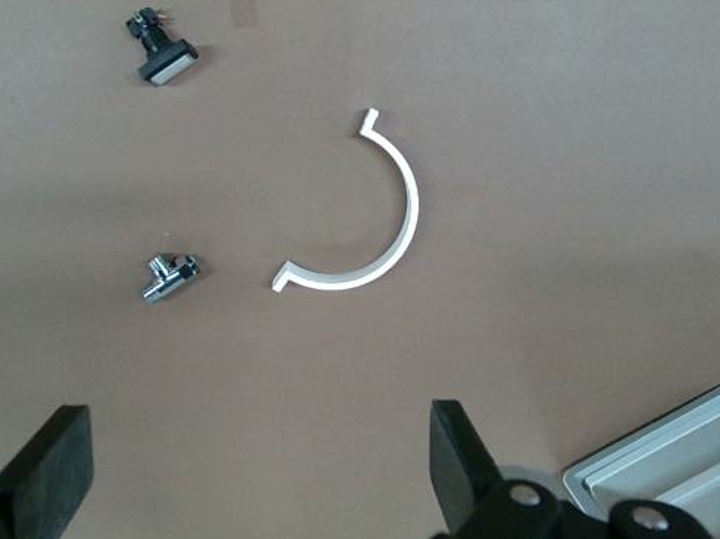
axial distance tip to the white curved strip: 39.3 cm.
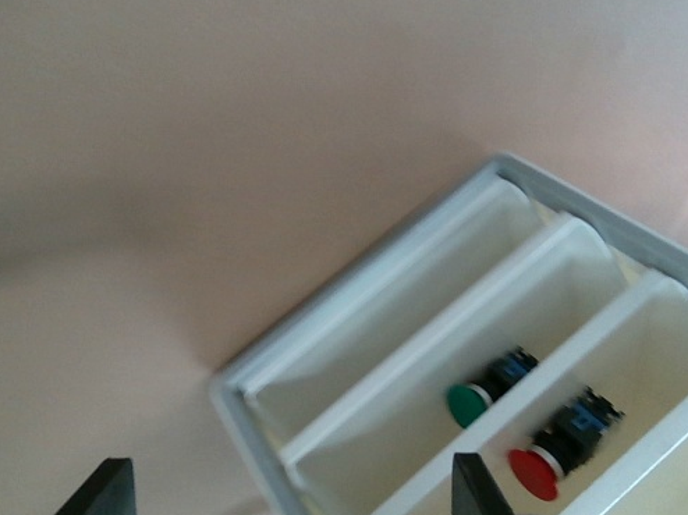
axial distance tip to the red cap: 18.8 cm.
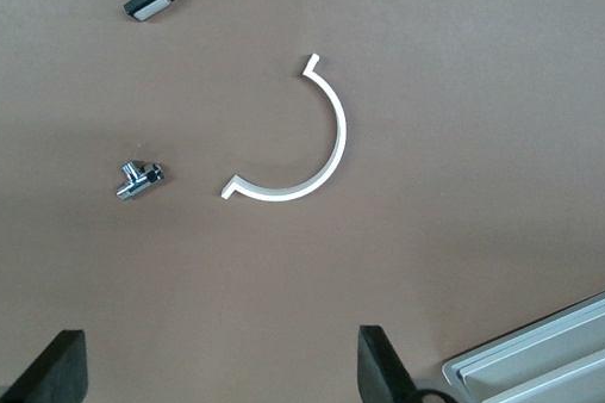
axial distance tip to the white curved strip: 38.8 cm.
